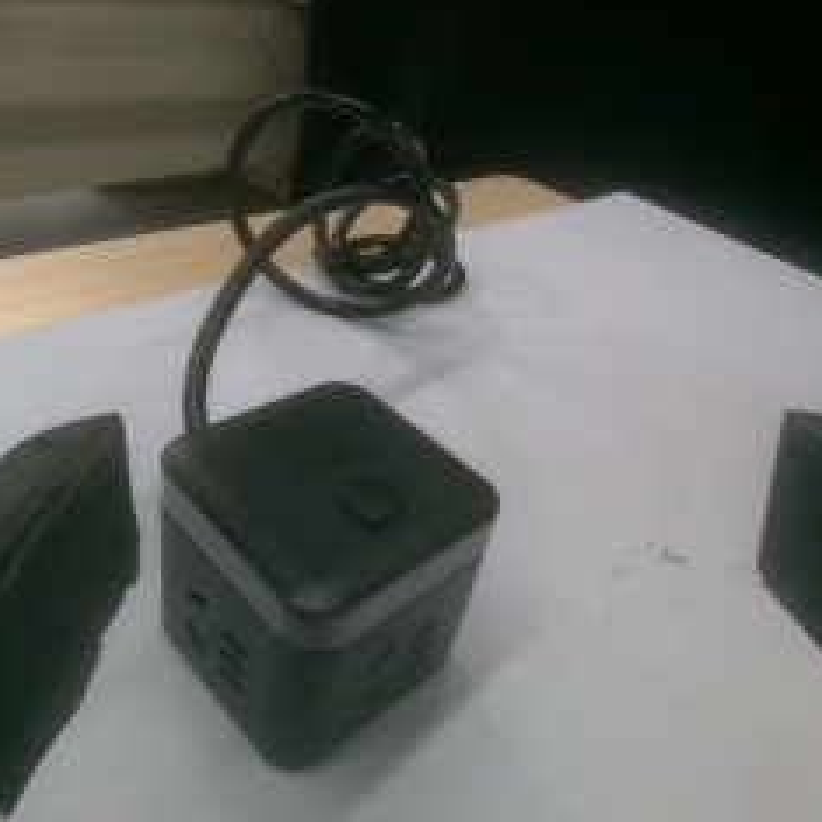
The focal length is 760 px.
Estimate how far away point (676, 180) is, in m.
0.788
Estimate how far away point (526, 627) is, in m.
0.217
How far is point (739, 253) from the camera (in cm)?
50.2
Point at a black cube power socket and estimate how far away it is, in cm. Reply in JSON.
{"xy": [323, 568], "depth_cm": 14.7}
